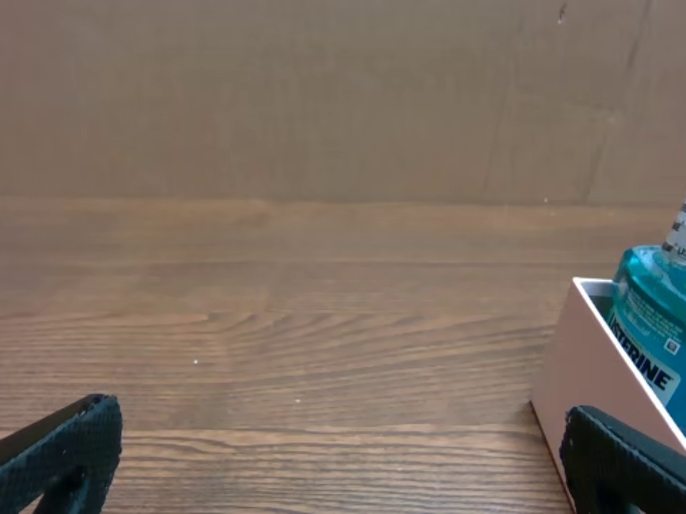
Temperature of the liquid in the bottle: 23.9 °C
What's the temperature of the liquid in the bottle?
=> 23.9 °C
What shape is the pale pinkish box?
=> It looks rectangular, with straight sides and an open top.
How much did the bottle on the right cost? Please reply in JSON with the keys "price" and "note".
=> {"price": null, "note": "The photo doesn't show what the bottle cost."}
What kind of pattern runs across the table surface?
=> Wood grain
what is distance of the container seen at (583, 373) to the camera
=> 256 mm.
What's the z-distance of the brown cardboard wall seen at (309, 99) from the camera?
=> 550 mm.
